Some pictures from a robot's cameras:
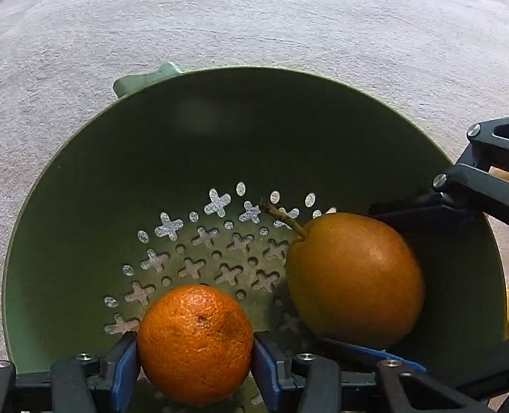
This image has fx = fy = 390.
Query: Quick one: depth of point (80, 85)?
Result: In this image, the depth of point (80, 85) is roughly 29.4cm.
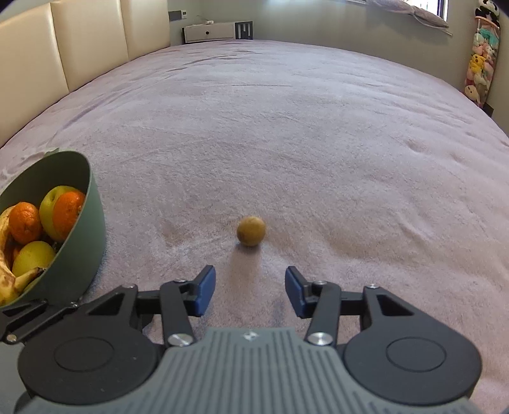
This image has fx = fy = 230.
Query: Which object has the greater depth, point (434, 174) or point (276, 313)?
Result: Measured from the camera, the farther of point (434, 174) and point (276, 313) is point (434, 174).
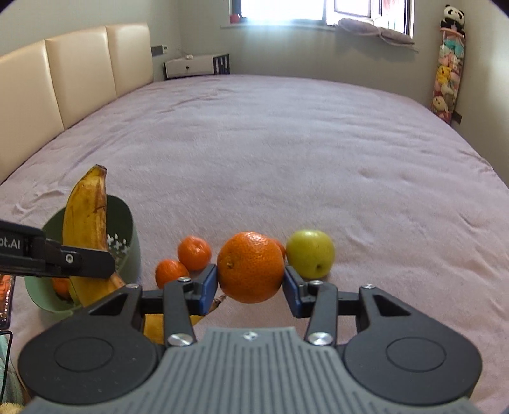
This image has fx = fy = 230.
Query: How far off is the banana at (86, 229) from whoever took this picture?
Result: Seen from the camera, the banana at (86, 229) lies at a depth of 13.6cm.
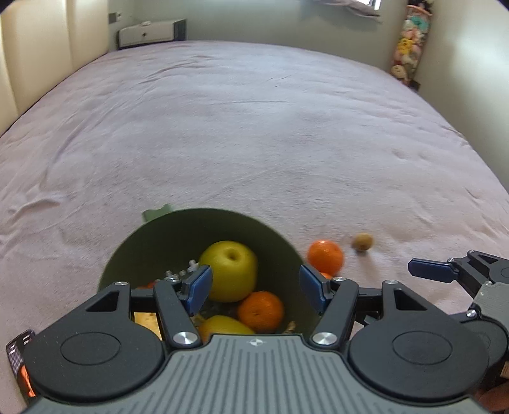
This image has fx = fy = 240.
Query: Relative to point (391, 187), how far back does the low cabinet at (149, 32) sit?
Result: Along the optical axis, the low cabinet at (149, 32) lies beyond point (391, 187) by 87.3cm.
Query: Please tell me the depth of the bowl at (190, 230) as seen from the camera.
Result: From the viewpoint of this photo, the bowl at (190, 230) is 24.1cm away.
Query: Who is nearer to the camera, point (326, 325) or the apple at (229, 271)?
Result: Of point (326, 325) and the apple at (229, 271), nearest the camera position is point (326, 325).
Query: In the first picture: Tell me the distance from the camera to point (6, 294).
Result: By my estimate, point (6, 294) is 11.2cm from the camera.
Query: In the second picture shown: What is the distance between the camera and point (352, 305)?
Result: The photo places point (352, 305) at a depth of 8.8cm.
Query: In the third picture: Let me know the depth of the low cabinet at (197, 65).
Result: The distance between the lens and the low cabinet at (197, 65) is 171.2cm.
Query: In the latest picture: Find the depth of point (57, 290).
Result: Measured from the camera, point (57, 290) is 22.1cm away.
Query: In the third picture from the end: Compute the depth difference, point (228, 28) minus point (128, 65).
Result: Along the optical axis, point (228, 28) is offset behind point (128, 65) by 45.7cm.
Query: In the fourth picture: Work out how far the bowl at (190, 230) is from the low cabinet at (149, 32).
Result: The segment joining the bowl at (190, 230) and the low cabinet at (149, 32) has a length of 189.7cm.
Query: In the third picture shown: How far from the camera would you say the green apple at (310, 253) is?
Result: The green apple at (310, 253) sits 27.7cm from the camera.
